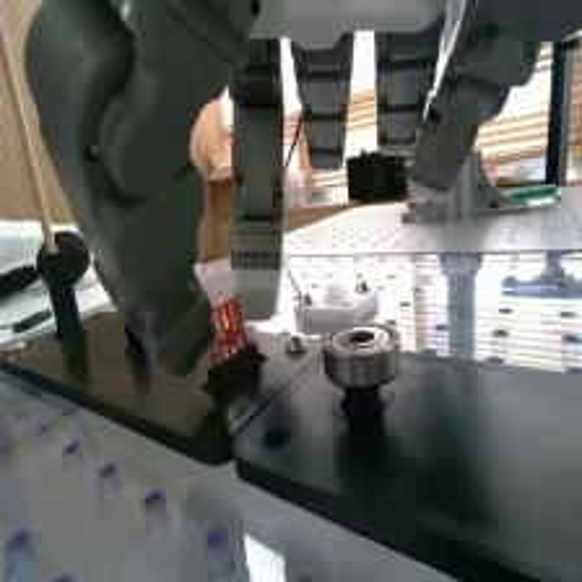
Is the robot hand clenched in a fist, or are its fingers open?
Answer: Fingers open, not in a fist
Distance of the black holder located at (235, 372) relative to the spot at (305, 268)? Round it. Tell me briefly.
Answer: Somewhere around 0.19 metres.
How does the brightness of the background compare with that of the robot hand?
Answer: The background is very bright and partly washed out, while the hand looks darker.
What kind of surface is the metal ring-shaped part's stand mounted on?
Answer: It is mounted on a flat, dark plate with a smooth, slightly shiny surface.
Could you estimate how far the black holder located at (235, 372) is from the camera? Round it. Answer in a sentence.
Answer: It's about 0.14 metres away.
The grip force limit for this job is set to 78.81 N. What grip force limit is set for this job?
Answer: The grip force limit is 78.81 N.
